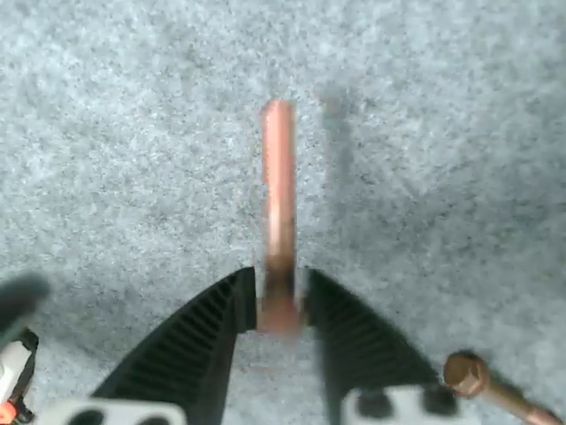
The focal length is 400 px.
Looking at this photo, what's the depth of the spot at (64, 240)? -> It's roughly 6.9 in from the lens.
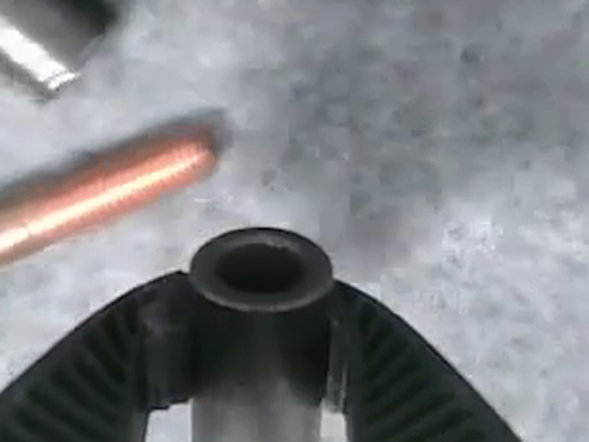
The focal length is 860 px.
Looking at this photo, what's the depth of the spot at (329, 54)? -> It's roughly 5.3 in from the lens.
